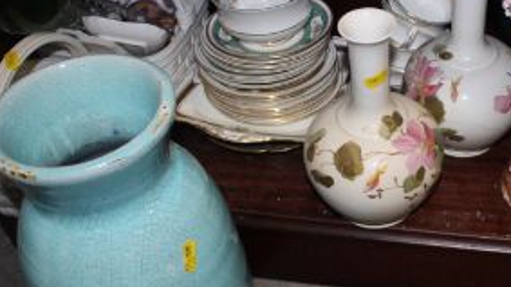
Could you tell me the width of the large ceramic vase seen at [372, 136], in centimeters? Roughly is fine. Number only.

13

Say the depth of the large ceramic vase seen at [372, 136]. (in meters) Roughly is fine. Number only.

1.26

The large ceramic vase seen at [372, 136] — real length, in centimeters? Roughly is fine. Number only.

22

